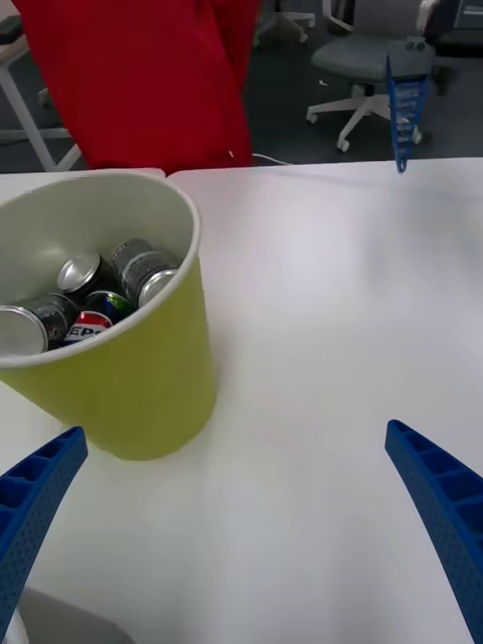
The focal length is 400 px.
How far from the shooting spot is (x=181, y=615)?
1.067 feet

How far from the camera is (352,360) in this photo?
46.2cm

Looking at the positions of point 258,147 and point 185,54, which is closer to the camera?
point 185,54

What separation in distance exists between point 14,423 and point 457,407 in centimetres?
49.2

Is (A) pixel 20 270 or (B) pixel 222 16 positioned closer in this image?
(A) pixel 20 270

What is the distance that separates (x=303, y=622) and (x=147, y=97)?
2.576ft

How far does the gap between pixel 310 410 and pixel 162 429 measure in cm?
16.2

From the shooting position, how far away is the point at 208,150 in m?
0.784

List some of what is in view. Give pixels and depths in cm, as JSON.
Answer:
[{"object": "green bin", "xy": [120, 383], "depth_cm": 27.3}, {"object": "office chair", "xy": [352, 60], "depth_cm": 196.0}]

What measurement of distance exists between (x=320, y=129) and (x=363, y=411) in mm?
2375

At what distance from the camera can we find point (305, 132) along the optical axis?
2401mm

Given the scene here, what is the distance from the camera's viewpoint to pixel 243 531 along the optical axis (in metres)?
0.361

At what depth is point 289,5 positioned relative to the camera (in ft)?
11.611

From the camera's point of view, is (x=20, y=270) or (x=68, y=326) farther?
(x=20, y=270)

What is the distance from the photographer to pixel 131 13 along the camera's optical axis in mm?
608

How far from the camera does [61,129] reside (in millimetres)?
2513

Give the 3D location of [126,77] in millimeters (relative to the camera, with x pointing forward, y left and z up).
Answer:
(681, 198, 428)

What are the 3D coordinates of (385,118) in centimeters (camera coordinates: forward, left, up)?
(233.8, -86.8, 122.7)
